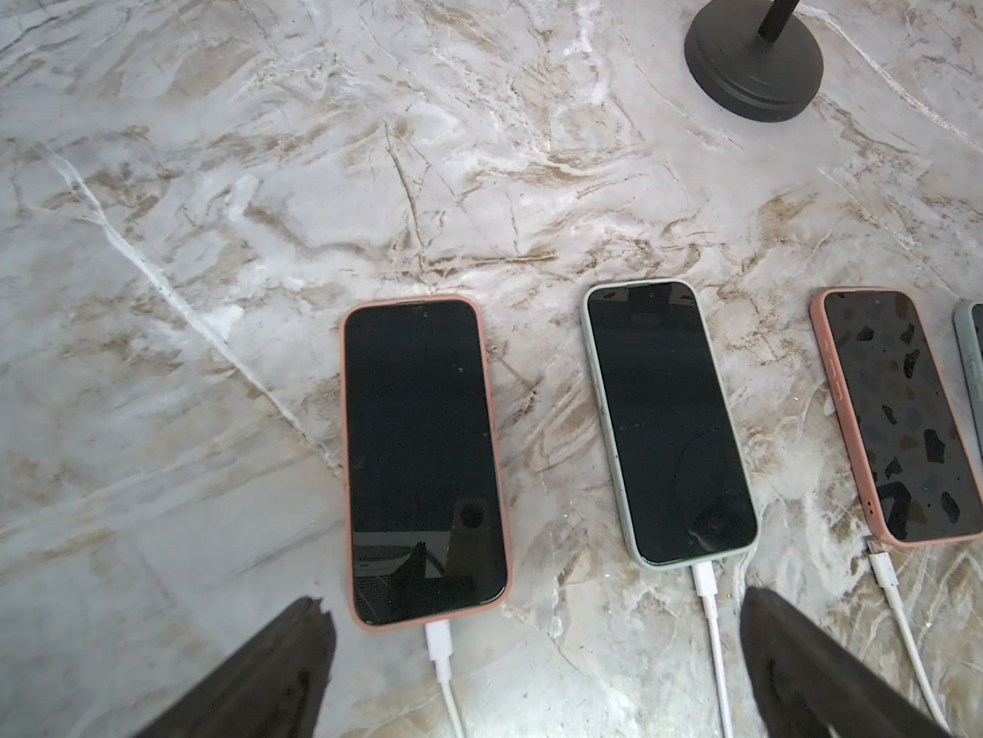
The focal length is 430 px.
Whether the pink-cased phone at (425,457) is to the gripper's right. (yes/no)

no

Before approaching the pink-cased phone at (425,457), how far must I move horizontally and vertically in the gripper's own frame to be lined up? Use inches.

2.1 to the left; 1.6 down

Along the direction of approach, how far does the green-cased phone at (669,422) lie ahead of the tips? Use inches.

5.3

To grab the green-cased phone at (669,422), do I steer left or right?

right

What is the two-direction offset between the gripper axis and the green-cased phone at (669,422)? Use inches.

2.9 to the right; 1.6 down

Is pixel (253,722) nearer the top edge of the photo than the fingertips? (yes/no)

no

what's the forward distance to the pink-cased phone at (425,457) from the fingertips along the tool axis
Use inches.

4.1

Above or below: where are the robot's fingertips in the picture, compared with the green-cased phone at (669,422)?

below

